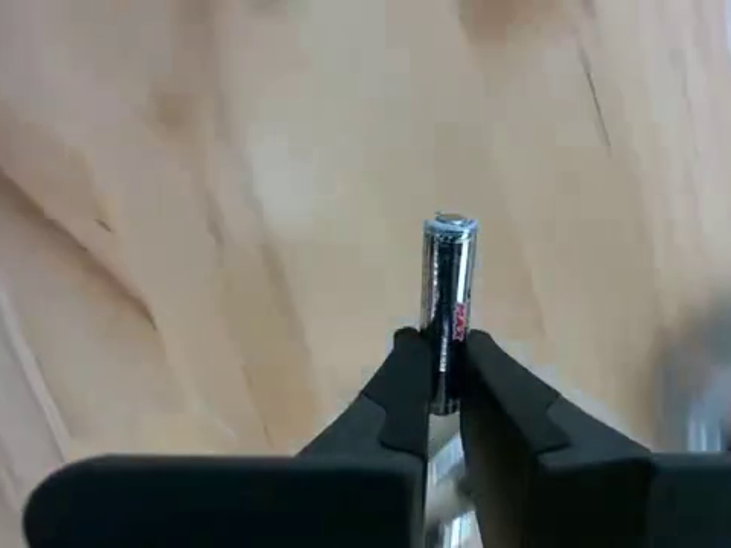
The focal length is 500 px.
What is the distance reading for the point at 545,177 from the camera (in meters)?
0.17

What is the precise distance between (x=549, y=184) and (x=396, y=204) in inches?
2.21

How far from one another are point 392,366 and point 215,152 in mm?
124

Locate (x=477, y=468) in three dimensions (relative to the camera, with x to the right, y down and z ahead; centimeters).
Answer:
(1.8, 3.2, 7.9)

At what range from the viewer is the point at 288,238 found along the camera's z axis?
0.18 m

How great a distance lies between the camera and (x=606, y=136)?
0.17 m

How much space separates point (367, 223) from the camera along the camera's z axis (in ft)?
0.59

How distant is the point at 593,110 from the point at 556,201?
0.04 metres

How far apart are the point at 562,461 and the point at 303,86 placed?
0.16m

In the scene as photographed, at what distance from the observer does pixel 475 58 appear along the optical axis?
0.17m

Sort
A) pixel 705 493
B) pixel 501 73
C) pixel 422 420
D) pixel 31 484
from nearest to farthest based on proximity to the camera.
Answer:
1. pixel 705 493
2. pixel 422 420
3. pixel 501 73
4. pixel 31 484

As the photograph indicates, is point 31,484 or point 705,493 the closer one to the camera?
point 705,493

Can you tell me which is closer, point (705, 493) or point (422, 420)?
point (705, 493)

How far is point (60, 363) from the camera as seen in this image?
19.2 cm

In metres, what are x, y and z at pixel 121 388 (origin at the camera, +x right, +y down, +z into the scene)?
(-0.091, 0.043, 0.192)

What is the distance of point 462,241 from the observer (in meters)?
0.09

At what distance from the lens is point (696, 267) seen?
0.18m

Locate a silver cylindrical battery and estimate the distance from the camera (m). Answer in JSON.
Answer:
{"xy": [450, 293], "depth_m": 0.096}
